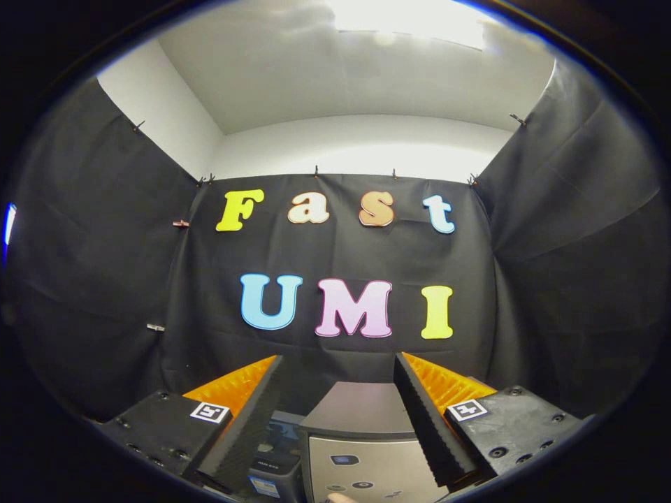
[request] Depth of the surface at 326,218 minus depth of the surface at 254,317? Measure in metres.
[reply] 0.27
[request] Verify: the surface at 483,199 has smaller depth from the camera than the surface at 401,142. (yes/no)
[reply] Yes
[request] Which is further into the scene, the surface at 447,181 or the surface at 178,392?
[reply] surface at 447,181
